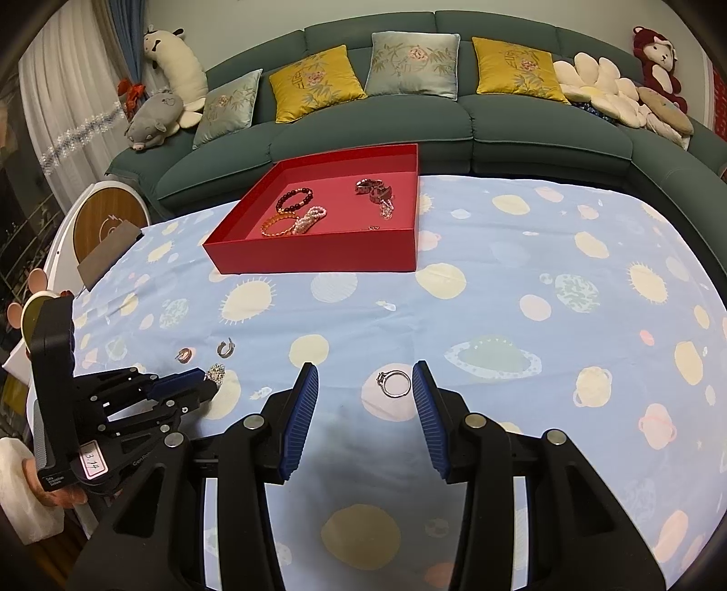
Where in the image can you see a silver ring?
(395, 383)

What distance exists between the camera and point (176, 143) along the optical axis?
111.2 cm

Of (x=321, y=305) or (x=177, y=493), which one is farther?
(x=321, y=305)

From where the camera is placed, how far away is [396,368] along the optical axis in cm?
20.1

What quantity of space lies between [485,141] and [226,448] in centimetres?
95.6

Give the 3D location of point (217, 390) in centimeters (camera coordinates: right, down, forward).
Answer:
(-12.5, 8.2, 20.7)

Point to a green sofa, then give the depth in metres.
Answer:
(409, 123), 0.769 metres

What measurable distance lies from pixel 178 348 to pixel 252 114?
1.348 metres

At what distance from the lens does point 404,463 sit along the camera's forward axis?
152 millimetres

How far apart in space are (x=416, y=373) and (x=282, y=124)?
4.128 feet

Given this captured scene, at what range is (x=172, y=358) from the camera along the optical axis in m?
0.244

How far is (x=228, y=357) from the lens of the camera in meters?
0.234

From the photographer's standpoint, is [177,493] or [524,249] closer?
[177,493]

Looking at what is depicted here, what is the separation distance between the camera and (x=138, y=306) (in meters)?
0.324

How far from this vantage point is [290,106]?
1027 millimetres

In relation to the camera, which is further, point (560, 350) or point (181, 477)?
point (560, 350)

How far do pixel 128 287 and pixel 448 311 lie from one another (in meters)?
0.511

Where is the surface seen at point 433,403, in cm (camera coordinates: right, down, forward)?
(2.4, 3.7, 8.9)

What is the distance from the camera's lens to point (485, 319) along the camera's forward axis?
0.213 m
